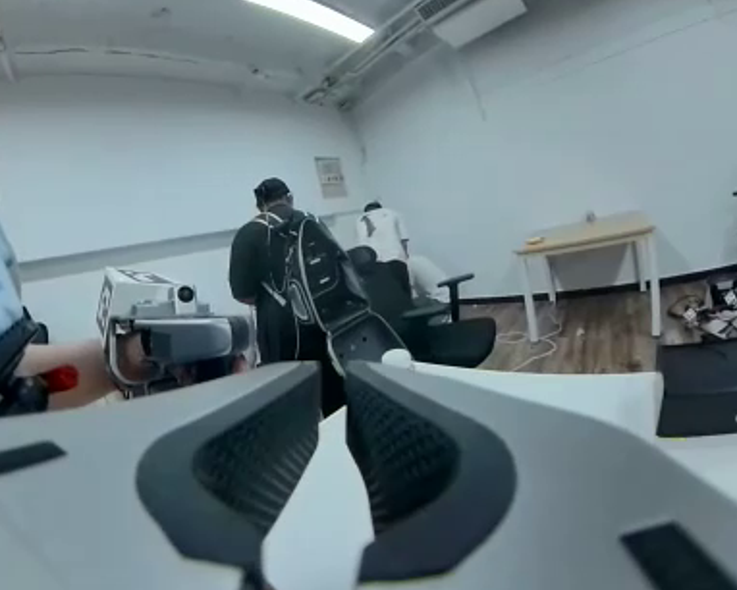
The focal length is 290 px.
### In this picture, how far from the camera is the surface at (205, 205)?
The camera is separated from the surface at (205, 205) by 2.30 meters.

### In this picture, how far from the camera is the surface at (390, 0)?
The camera is separated from the surface at (390, 0) by 1.94 meters.

### In this picture, how far from the camera is the surface at (427, 218)?
The camera is separated from the surface at (427, 218) by 3.49 meters.

### In this picture, how far from the camera is the surface at (186, 18)?
The camera is separated from the surface at (186, 18) by 1.37 meters.

### In this picture, how far from the camera is the surface at (427, 80)?
The camera is separated from the surface at (427, 80) by 2.80 meters.

### In this picture, how far from the camera is the surface at (276, 89)?
The camera is separated from the surface at (276, 89) by 2.69 meters.

